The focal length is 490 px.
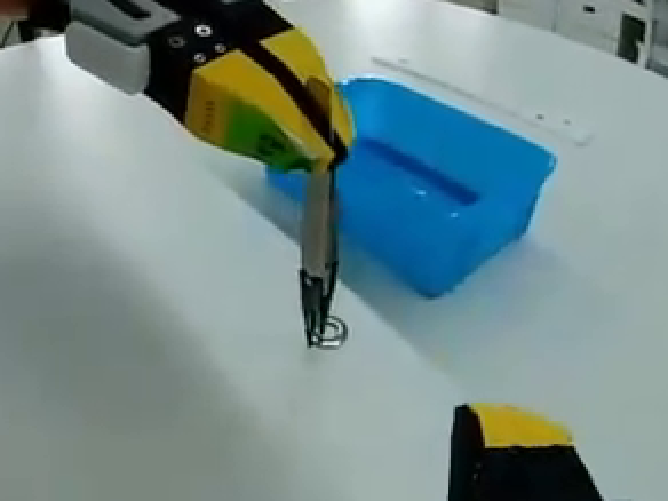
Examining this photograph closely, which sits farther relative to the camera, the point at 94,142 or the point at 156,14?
the point at 94,142

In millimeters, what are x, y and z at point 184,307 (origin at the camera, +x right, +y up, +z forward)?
(-71, -28, 225)

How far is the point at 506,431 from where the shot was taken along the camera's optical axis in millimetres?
102

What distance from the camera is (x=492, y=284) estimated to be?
0.861ft

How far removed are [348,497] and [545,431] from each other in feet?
0.29

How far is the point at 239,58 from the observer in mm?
141

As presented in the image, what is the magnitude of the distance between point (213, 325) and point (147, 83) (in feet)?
0.39

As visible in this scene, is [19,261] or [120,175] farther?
[120,175]

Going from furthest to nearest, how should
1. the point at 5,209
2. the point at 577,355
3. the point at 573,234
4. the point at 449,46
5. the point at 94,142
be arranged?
the point at 449,46
the point at 94,142
the point at 573,234
the point at 5,209
the point at 577,355

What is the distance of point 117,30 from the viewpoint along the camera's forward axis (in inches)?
5.07

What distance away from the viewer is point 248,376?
19.8cm

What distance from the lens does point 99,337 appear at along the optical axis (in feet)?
0.66

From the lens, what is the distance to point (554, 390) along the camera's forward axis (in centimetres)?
20.7

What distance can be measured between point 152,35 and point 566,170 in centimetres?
36.5

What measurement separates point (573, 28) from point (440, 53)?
213.8cm

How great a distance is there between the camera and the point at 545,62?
2.259 feet

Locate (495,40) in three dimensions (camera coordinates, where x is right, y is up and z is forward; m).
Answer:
(0.311, 0.352, 0.777)

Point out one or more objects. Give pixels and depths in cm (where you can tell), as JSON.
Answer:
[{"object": "container", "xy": [454, 186], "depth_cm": 33.6}, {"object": "tweezers", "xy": [316, 239], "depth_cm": 17.1}, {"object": "washer", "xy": [328, 328]}]
